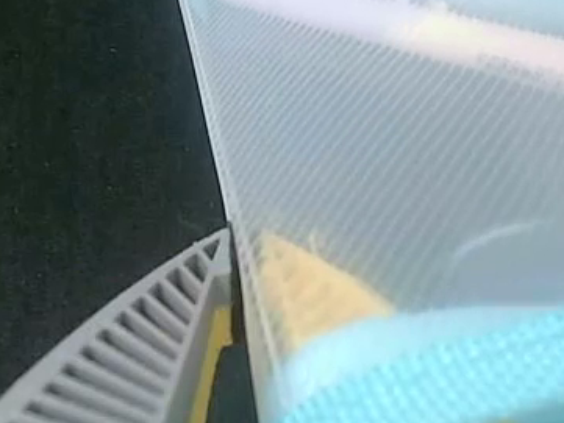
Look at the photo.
Distance from camera: which is greater, point x=25, y=312 or point x=47, y=409?

Point x=25, y=312.

Distance from camera: which is greater, point x=414, y=91 or point x=169, y=66?

Point x=169, y=66.

Distance from camera: which is greater, point x=447, y=420 or point x=155, y=110?

Point x=155, y=110.

distance camera point x=205, y=309
No need to be exact.

~4 inches.

